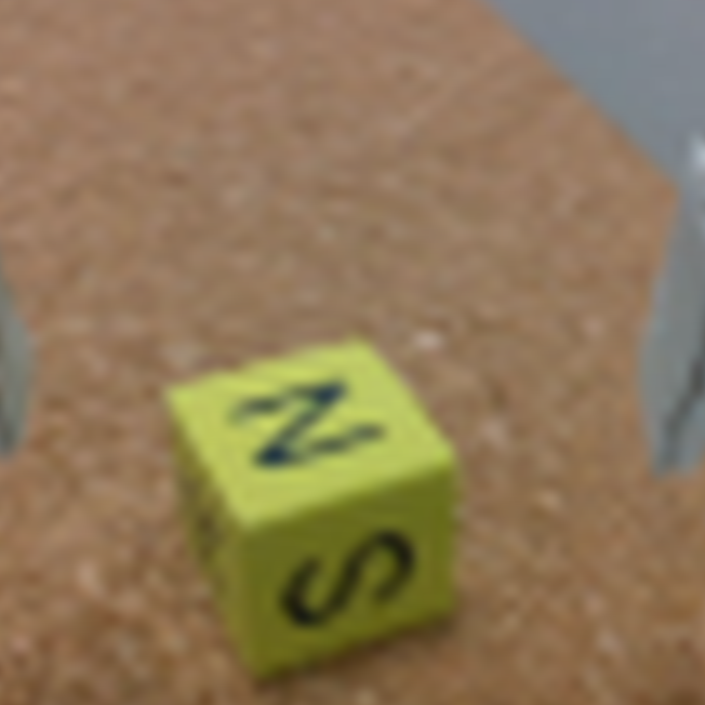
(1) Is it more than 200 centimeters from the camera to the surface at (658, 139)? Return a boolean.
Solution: False
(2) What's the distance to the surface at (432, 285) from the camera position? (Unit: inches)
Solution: I'd estimate 12.1 inches.
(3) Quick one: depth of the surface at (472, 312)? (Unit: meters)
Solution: 0.299 meters.
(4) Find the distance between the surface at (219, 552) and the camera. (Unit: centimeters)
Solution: That's 21.6 centimeters.
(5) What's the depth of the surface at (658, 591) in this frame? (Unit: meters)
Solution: It's roughly 0.233 meters from the lens.
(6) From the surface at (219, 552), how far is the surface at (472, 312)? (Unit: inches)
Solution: Around 4.1 inches, point to point.
